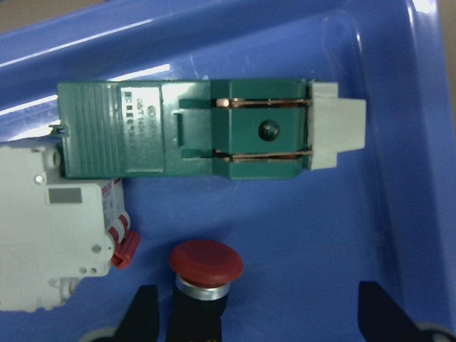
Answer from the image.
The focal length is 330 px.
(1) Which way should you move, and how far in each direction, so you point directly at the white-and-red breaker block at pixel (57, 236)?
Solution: 90 millimetres to the left, then 30 millimetres up
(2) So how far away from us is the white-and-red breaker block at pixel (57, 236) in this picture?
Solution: 149 millimetres
